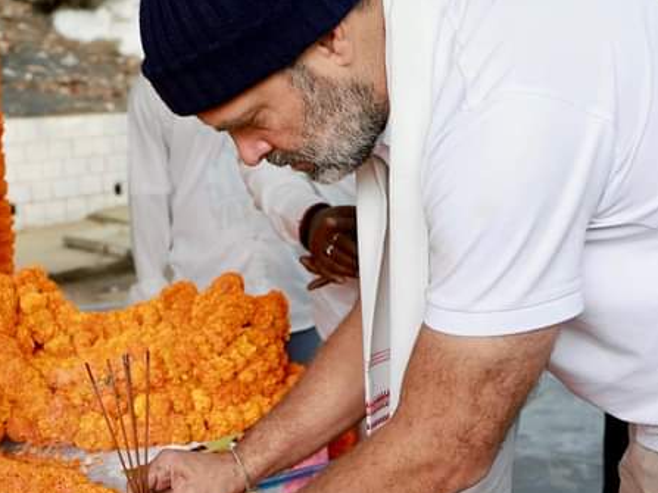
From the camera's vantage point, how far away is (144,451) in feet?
6.94

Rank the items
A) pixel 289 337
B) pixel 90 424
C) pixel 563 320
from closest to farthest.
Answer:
pixel 563 320 → pixel 90 424 → pixel 289 337

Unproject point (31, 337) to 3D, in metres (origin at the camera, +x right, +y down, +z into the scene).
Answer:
(-0.73, 0.22, 2.51)

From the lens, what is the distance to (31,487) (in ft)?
6.58

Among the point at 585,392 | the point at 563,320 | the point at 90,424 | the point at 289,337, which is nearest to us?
the point at 563,320

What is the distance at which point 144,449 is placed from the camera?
7.01 feet

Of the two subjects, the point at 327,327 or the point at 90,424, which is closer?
the point at 90,424

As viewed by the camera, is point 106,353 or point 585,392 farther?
point 106,353

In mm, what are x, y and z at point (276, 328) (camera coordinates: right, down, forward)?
(-135, 208, 2644)

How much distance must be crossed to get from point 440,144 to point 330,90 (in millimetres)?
178

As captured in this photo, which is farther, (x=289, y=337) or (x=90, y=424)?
(x=289, y=337)

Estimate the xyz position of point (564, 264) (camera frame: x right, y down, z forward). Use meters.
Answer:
(0.27, 0.02, 1.29)

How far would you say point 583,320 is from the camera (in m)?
1.49

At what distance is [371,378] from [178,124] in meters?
1.84

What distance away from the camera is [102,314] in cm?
271

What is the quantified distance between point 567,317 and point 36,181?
11.0 m

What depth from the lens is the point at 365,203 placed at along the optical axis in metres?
1.77

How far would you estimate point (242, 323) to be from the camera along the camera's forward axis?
262 centimetres

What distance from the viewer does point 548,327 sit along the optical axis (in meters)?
1.30

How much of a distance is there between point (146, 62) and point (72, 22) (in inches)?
535

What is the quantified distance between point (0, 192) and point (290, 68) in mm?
1962

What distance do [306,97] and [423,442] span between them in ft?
1.53

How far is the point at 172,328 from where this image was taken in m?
2.55
